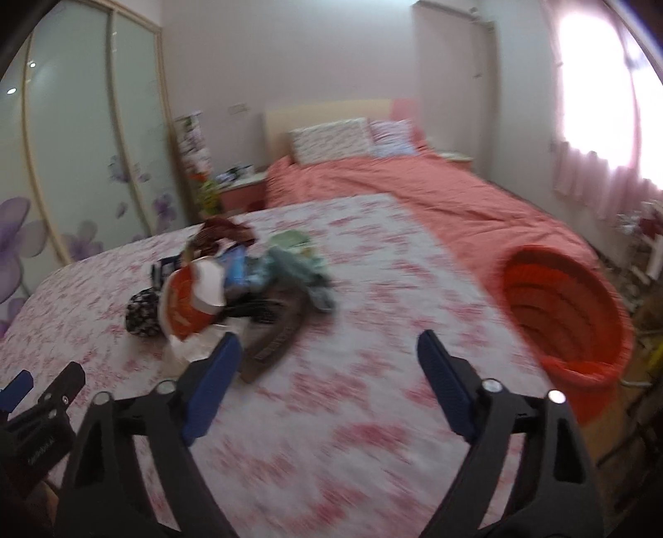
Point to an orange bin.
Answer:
[568, 306]

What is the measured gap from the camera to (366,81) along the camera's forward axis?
191.6 cm

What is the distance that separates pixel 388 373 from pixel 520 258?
0.33 m

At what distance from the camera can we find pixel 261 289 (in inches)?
11.25

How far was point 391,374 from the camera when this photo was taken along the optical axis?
202 mm

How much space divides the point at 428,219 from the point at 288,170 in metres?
1.22

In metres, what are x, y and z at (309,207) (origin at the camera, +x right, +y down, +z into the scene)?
(-0.043, -0.134, 0.527)

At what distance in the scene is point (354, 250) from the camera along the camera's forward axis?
370mm

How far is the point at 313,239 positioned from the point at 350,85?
89.59 inches

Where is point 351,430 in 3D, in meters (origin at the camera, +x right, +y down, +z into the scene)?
(0.016, 0.121, 0.165)

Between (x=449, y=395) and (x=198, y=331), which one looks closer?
(x=449, y=395)

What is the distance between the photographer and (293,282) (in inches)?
10.84

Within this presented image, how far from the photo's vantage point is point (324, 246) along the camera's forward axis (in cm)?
38.6

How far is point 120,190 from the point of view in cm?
113.4

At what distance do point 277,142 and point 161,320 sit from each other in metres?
2.17

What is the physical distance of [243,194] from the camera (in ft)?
6.42

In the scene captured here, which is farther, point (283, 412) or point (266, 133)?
point (266, 133)

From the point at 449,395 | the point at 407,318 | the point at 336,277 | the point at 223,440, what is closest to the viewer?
the point at 449,395
